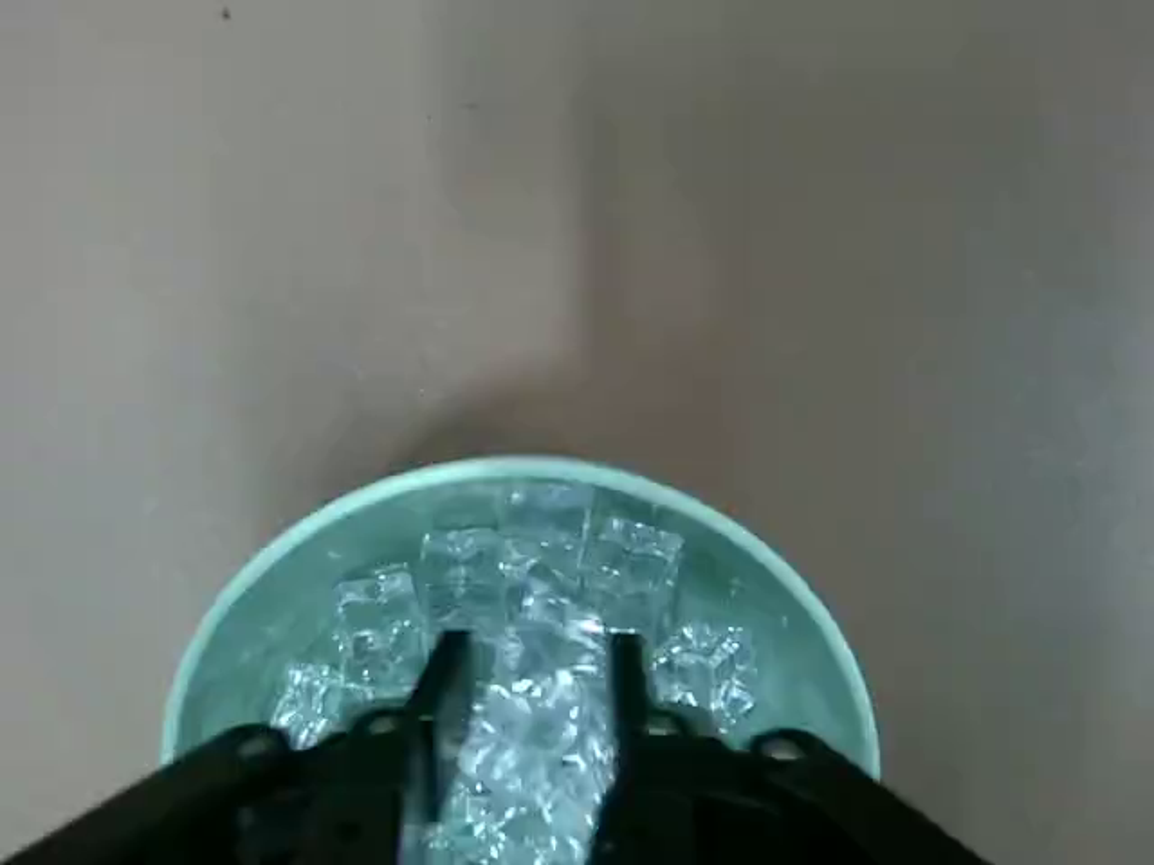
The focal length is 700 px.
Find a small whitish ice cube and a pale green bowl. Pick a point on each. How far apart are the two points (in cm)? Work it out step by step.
Small whitish ice cube: at (383, 644), depth ≈ 15.7 cm
Pale green bowl: at (262, 620), depth ≈ 14.1 cm
Difference across the image ≈ 2.2 cm
Depth difference = 15.7 - 14.1 = 1.6 cm
Distance = √(difference across the image² + depth difference²) = √(2.2² + 1.6²) = 2.7 cm
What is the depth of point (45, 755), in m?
0.185
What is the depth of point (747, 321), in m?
0.167
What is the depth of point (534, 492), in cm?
15.0
